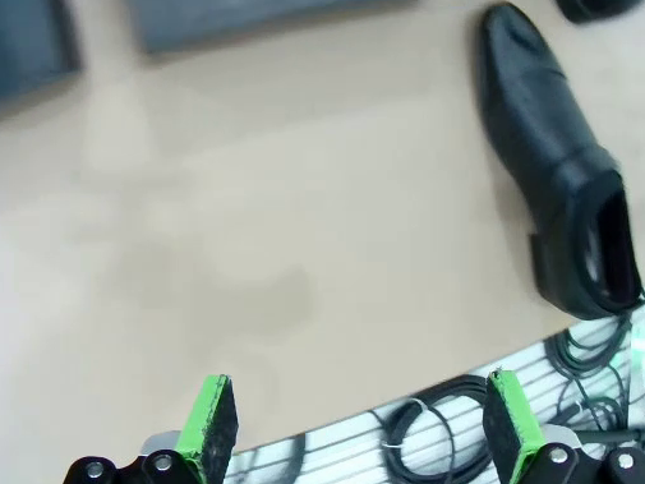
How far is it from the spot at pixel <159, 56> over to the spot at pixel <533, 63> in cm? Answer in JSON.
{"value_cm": 27.8}
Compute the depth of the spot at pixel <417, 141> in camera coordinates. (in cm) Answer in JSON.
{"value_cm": 34.7}
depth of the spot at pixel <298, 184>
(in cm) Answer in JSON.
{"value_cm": 33.5}
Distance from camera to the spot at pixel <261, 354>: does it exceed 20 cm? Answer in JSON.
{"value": true}
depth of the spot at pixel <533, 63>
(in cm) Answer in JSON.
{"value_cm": 30.9}
